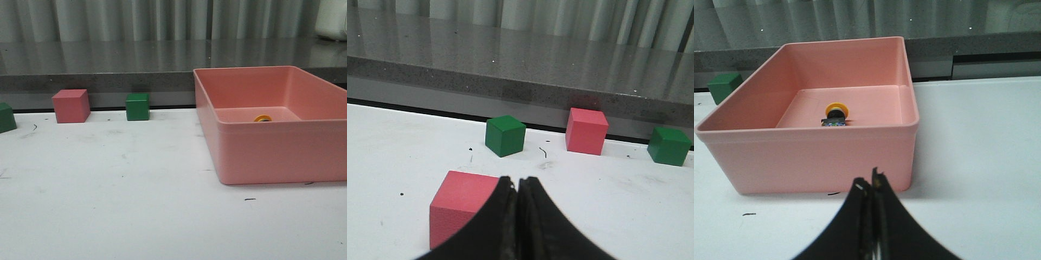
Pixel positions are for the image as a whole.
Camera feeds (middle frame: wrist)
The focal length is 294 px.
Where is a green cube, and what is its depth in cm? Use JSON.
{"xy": [504, 136], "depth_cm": 46.3}
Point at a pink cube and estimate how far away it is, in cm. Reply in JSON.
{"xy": [462, 204], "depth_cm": 28.3}
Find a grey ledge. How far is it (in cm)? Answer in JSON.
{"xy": [510, 72], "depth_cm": 58.6}
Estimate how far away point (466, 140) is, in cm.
51.7
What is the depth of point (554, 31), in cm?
112.3
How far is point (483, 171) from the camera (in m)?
0.439
